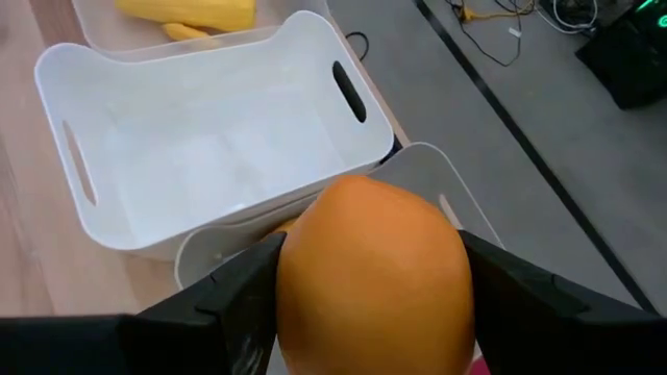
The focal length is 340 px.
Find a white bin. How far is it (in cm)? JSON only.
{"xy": [198, 145], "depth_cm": 28.4}
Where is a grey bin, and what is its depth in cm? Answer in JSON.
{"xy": [422, 173], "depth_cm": 26.7}
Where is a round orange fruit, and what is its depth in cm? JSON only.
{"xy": [369, 266], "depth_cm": 7.4}
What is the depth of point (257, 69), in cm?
30.1
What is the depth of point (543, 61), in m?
1.98
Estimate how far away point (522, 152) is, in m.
1.64
